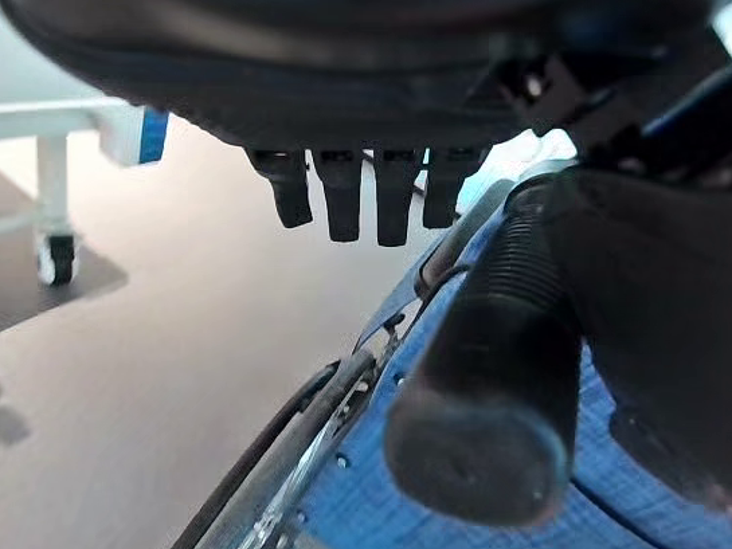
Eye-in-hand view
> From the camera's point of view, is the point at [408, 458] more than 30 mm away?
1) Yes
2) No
1
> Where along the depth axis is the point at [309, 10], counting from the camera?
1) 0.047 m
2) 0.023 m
1
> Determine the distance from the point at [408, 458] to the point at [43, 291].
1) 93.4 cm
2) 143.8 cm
1
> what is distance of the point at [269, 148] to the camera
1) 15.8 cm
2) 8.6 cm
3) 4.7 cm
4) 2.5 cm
2
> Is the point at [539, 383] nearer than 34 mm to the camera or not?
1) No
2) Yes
1
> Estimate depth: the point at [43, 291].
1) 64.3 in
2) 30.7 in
2
